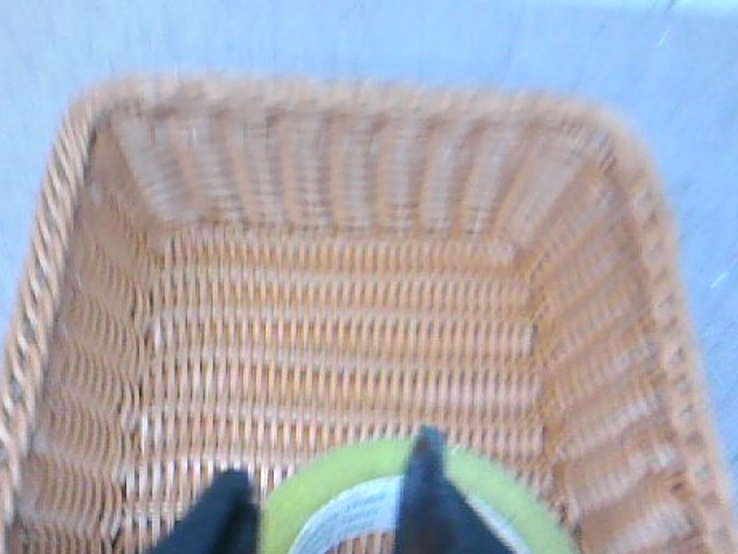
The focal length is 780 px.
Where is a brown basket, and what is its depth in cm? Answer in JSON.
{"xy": [280, 272], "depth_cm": 36.1}
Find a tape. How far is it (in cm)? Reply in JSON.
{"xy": [344, 497], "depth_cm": 25.4}
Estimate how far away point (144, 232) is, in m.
0.35
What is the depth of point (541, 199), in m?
0.36
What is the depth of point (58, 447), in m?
0.27
